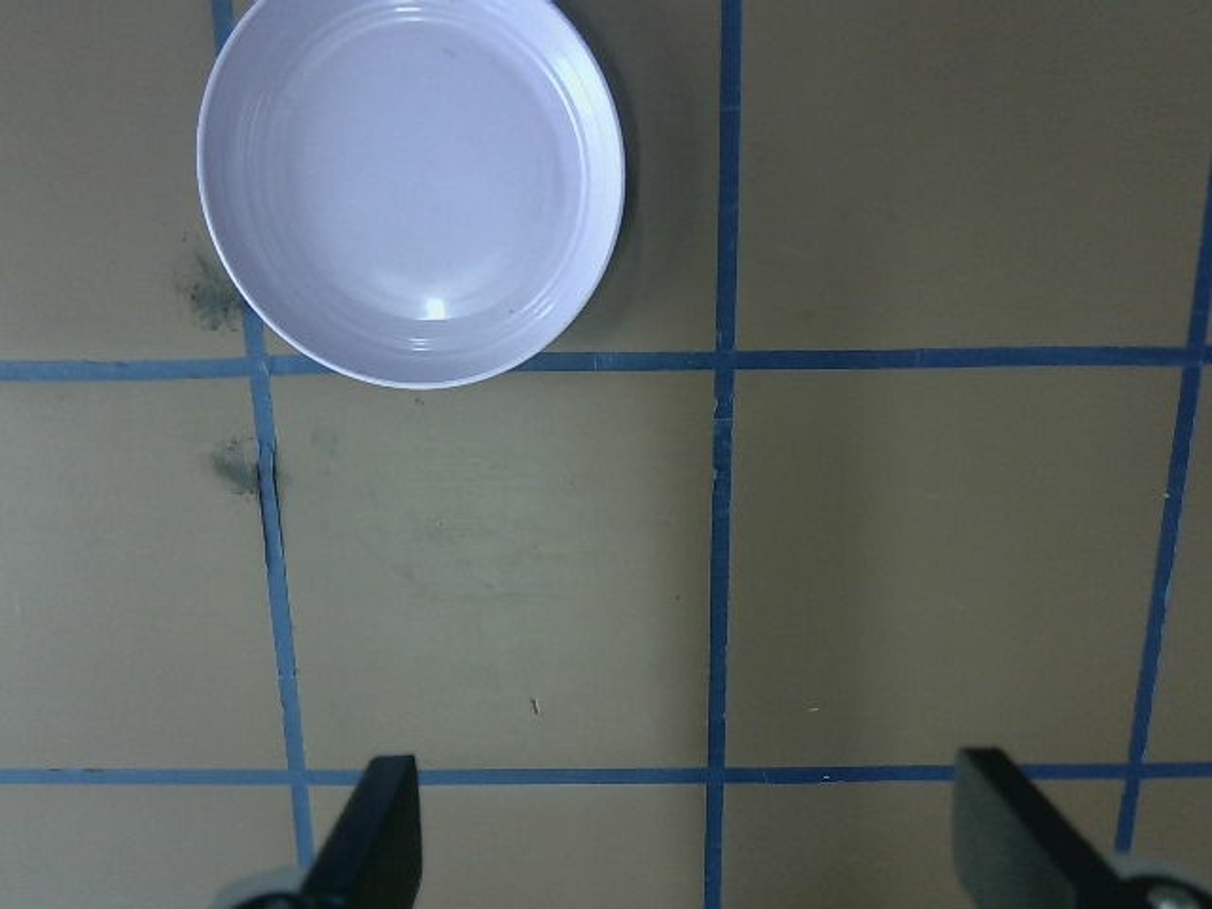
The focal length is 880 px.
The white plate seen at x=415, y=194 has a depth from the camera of 16.8 inches.
